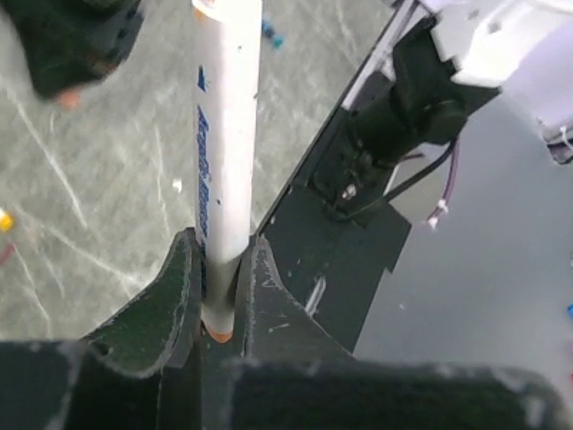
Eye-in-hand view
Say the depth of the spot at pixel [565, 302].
65.3 cm
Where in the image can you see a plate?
I can't see the plate here.
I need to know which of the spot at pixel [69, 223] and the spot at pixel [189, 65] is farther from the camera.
the spot at pixel [189, 65]
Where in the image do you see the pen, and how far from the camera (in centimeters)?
[223, 107], 10.4 cm
